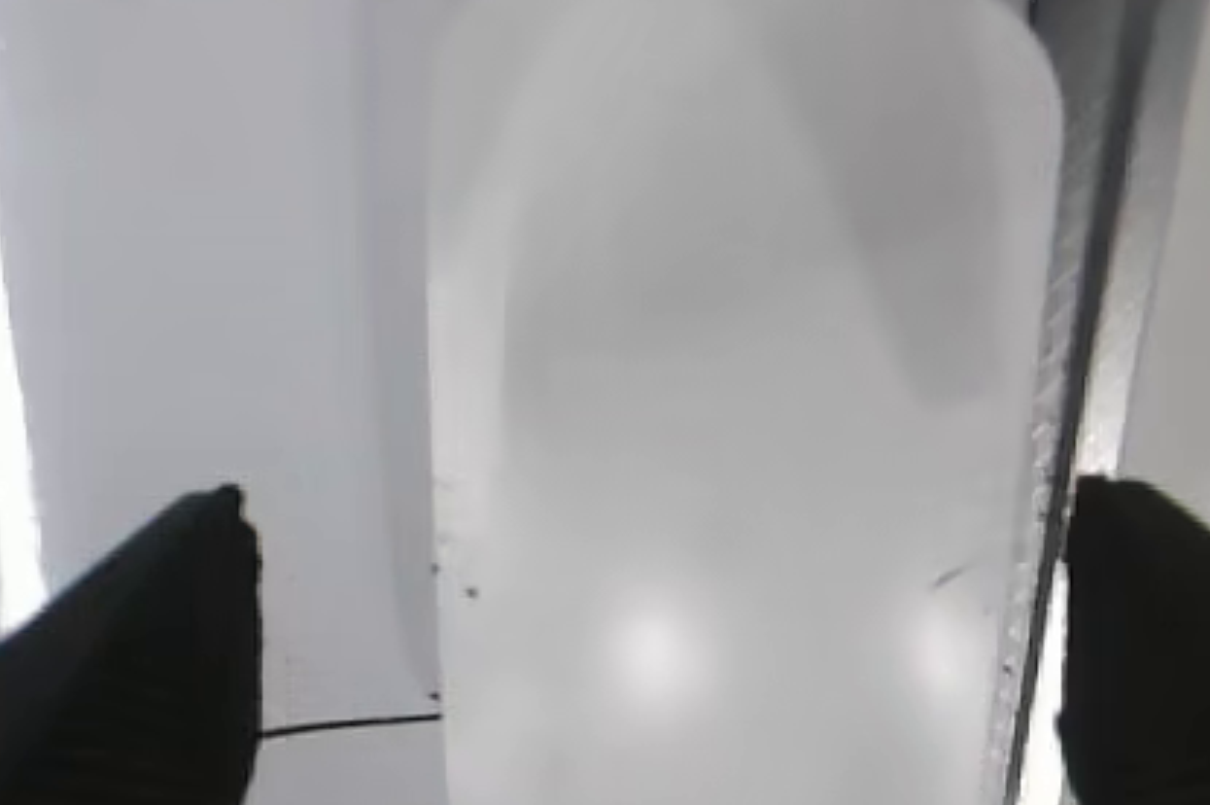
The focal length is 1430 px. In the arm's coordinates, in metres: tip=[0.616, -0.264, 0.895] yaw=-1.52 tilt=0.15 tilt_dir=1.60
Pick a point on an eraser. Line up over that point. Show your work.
Eraser: at (733, 476)
Where the gripper would land: (699, 357)
Offset right in the image ≈ 0.003 m
Offset up in the image ≈ -0.014 m
Image right, in the arm's axes = (cos(yaw), sin(yaw)) = (cos(-1.52), sin(-1.52)) = (0.051, -0.999)
Image up, in the arm's axes = (-sin(yaw), cos(yaw)) = (0.999, 0.051)
Move = offset right · image right + offset up · image up = 0.003 · (0.051, -0.999) + (-0.014) · (0.999, 0.051) = (-0.014, -0.004) m
New position = tip + move = (0.616, -0.264) + (-0.014, -0.004) = (0.602, -0.268) m
Length of the move = √((-0.014)² + (-0.004)²) = 0.015 m
Lined up to begin with (within 0.02 m)? 0.015 < 0.02, so yes
